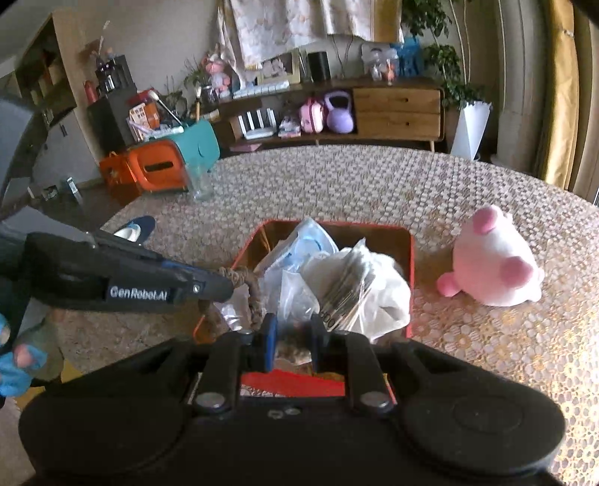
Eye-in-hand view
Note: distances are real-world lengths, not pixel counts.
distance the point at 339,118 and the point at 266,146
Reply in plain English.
approx 61.4 centimeters

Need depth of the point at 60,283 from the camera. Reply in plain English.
I'd estimate 8.2 centimeters.

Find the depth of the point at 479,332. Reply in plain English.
It's about 24.2 centimeters away.

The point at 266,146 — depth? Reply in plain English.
I'd say 190.9 centimeters.

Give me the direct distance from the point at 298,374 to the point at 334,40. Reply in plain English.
I'd say 195.1 centimeters.

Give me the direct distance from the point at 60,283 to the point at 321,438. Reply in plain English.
The distance is about 10.9 centimeters.

